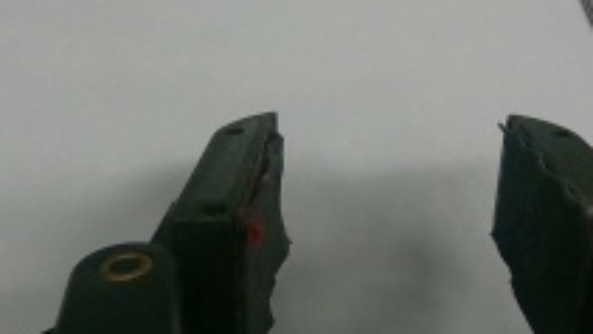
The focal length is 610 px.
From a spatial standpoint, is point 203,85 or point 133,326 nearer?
point 133,326

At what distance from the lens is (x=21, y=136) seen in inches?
5.05

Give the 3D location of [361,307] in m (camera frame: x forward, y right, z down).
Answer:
(0.113, 0.012, 0.026)

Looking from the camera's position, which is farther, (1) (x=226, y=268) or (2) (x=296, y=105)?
(2) (x=296, y=105)

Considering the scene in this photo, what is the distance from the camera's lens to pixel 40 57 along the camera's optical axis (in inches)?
5.51

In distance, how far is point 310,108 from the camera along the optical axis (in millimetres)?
139

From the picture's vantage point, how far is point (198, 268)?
0.225ft

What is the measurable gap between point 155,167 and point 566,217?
3.22 inches

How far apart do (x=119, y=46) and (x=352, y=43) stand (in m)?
0.056

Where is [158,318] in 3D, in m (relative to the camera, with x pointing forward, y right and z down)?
(0.057, -0.012, 0.014)

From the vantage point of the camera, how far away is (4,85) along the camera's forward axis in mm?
135

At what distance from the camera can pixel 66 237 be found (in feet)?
0.383

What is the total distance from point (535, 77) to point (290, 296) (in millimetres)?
85

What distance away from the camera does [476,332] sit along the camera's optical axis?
112 millimetres

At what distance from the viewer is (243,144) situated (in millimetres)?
85

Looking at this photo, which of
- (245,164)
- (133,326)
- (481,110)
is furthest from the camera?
(481,110)

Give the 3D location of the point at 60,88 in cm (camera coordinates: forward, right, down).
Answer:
(13.6, -5.1, -1.7)

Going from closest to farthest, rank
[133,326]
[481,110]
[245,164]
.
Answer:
[133,326] → [245,164] → [481,110]

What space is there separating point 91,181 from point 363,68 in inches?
2.63

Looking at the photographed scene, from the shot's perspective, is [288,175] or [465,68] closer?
[288,175]

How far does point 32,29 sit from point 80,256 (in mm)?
61

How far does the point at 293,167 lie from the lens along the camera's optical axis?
0.129m

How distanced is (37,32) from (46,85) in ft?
0.055
